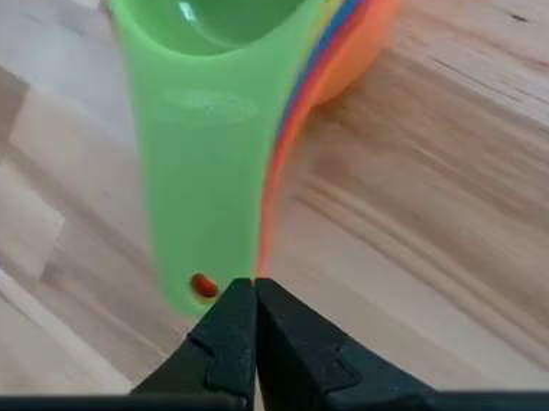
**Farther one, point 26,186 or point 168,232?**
point 26,186

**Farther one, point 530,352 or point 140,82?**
point 530,352

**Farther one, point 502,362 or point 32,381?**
point 32,381

